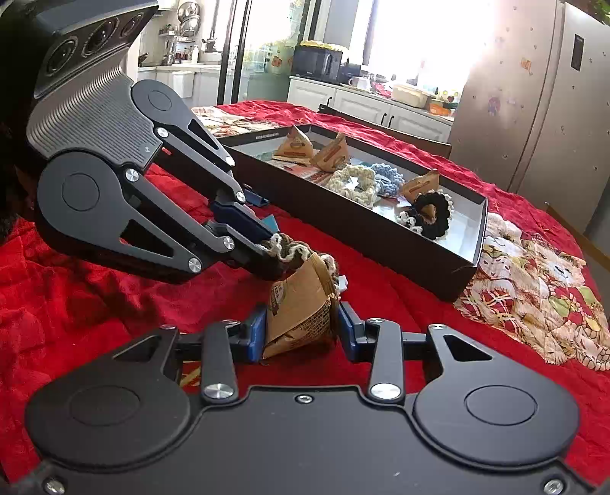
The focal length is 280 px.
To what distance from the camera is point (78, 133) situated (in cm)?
9.4

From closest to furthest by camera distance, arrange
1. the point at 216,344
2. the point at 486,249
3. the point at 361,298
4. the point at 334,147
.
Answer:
the point at 216,344 < the point at 361,298 < the point at 486,249 < the point at 334,147

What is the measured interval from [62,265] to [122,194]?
13.1 centimetres

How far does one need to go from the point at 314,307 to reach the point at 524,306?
246mm

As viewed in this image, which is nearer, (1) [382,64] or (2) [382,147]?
(2) [382,147]

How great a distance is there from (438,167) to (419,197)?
0.993ft

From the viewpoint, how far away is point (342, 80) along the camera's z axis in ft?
6.37

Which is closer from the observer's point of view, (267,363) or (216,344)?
(216,344)

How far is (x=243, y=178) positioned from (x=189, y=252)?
19.7 cm

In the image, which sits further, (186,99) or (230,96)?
(186,99)

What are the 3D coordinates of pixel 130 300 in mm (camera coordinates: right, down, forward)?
(-113, 40, 158)

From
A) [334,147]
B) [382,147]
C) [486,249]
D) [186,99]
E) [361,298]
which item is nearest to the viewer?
[361,298]

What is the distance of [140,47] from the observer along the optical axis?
2834 mm

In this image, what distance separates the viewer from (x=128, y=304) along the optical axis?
0.16m

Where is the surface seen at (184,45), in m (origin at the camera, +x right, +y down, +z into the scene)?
(-1.650, -2.701, 3.015)

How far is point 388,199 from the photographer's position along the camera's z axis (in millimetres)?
348

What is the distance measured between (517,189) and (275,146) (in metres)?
1.31

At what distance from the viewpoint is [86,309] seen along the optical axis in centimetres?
14.3

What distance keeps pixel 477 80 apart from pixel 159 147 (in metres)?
1.49

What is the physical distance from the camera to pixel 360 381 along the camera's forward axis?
0.15 meters

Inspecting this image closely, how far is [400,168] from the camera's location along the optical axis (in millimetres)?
412

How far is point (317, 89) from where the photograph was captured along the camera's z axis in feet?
6.50

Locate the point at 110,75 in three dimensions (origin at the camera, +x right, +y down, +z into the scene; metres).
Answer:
(-0.109, -0.093, 0.113)
